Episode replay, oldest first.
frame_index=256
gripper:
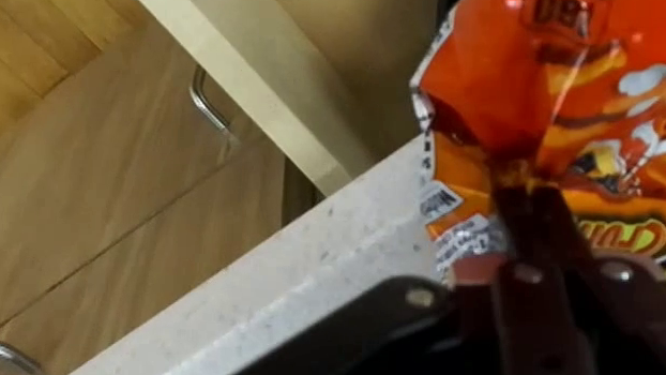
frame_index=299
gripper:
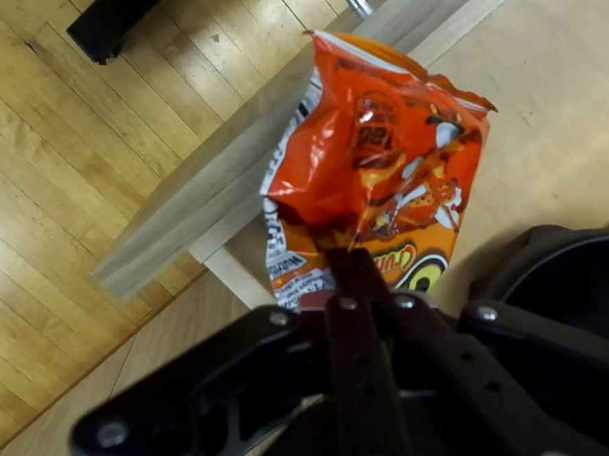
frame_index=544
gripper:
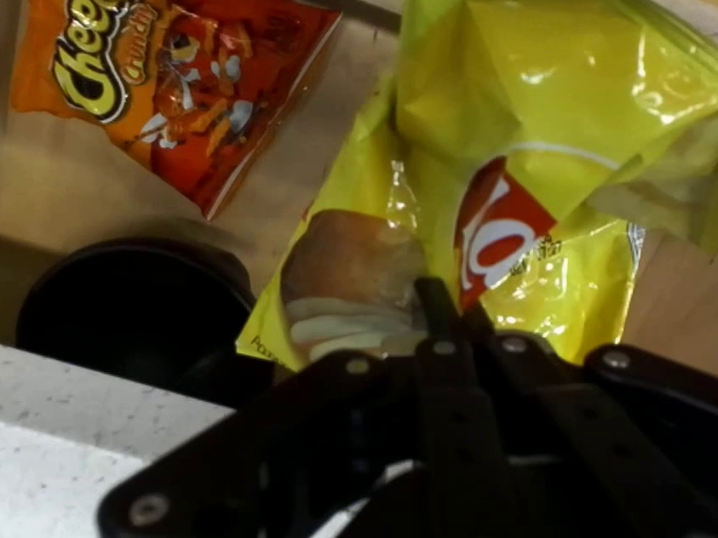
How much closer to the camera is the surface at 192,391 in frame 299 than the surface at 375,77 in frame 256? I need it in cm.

26.2

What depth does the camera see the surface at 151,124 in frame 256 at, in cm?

61.1

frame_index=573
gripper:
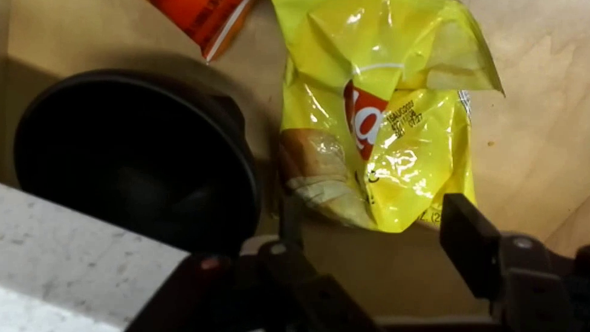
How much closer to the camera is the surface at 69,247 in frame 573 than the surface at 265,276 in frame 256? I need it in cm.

11.2

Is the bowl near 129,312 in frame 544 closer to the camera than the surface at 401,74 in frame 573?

No

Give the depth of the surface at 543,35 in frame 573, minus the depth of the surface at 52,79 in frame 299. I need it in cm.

-70.7

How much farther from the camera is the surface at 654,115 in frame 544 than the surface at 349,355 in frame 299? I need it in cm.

3.3

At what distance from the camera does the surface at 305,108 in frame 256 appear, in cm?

29.2

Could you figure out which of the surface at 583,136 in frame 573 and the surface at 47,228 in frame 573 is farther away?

surface at 583,136 in frame 573

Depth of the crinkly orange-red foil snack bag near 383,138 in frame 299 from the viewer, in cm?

14.6

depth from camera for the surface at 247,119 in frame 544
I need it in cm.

26.8

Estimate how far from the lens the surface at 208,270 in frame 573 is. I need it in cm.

11.2

